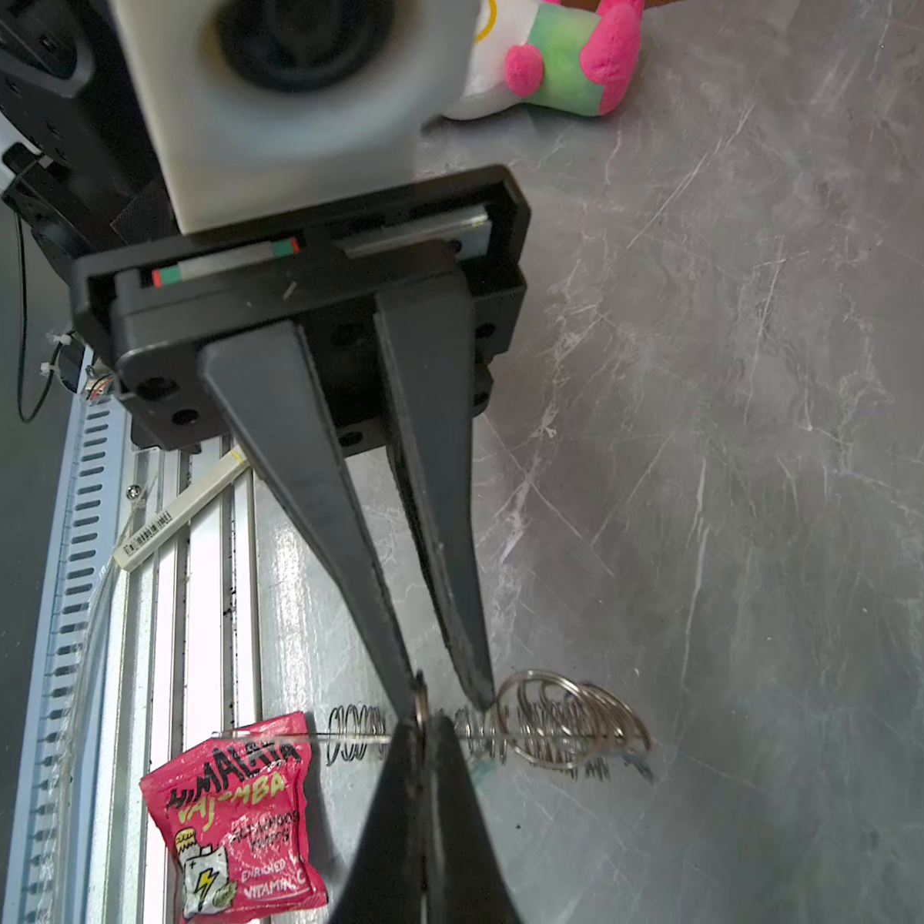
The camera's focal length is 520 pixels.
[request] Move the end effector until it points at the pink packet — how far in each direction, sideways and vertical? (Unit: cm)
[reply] left 9.3; down 17.2
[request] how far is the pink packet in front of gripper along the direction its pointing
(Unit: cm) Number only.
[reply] 8.4
